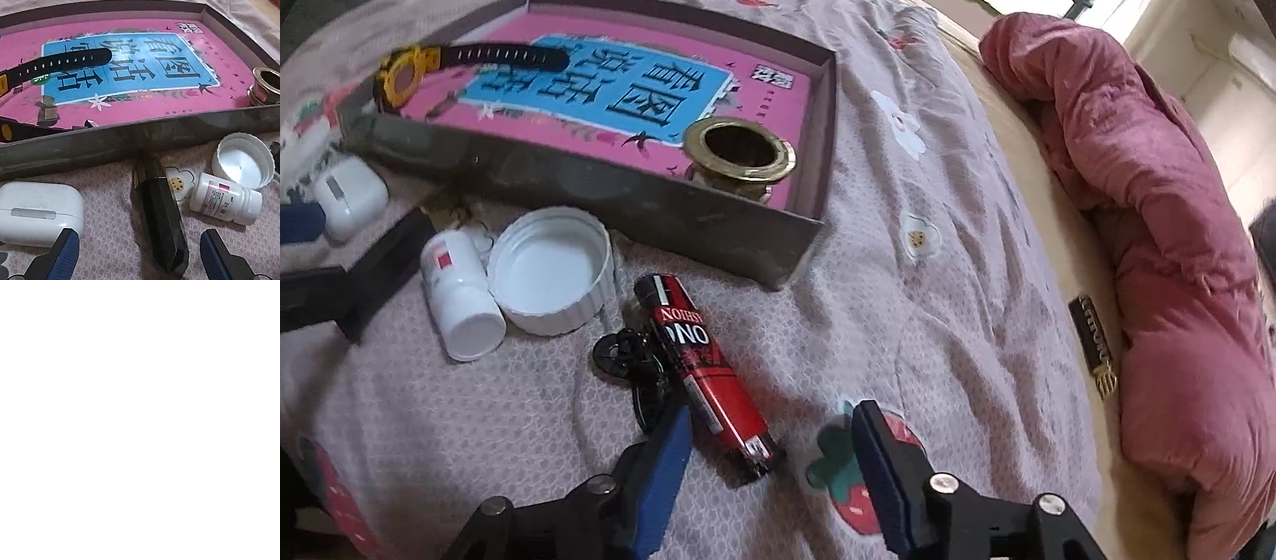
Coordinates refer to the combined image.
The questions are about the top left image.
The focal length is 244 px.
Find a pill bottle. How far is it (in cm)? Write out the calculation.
Position in the image: (224, 202)
Edges: (220, 220), (232, 181)
Span in the image = sqrt((232 - 220)**2 + (220 - 181)**2) = 41 px
Real span ~ 2.7 cm
Depth = focal length * real span / span in the image = 244 * 2.7 / 41 = 16.1 cm
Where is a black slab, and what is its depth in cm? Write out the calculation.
Position in the image: (159, 215)
Edges: (143, 224), (179, 211)
Span in the image = sqrt((179 - 143)**2 + (224 - 211)**2) = 38 px
Real span ~ 2.3 cm
Depth = focal length * real span / span in the image = 244 * 2.3 / 38 = 14.8 cm
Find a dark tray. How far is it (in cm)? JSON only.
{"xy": [130, 136], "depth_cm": 15.3}
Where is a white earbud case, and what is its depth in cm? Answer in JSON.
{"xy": [35, 211], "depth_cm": 13.0}
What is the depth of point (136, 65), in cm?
22.3
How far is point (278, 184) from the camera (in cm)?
18.2
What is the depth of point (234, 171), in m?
0.180
